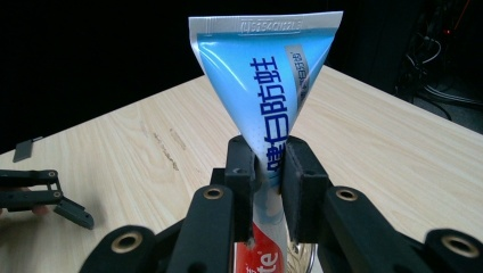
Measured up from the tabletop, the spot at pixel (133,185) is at 0.0 cm.
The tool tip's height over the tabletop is 15.6 cm.
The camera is 23.7 cm above the tabletop.
